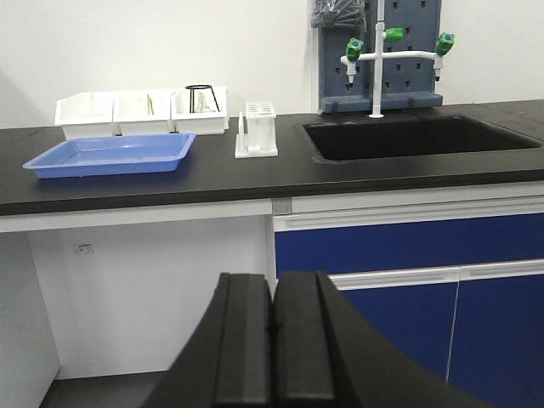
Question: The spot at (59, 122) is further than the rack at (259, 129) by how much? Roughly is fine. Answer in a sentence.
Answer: I'd say 19 centimeters.

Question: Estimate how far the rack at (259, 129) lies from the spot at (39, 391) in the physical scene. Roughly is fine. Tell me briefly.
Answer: 99 centimeters

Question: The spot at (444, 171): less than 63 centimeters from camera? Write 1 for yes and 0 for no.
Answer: 0

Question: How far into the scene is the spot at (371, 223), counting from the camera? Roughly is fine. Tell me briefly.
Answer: Close to 86 centimeters.

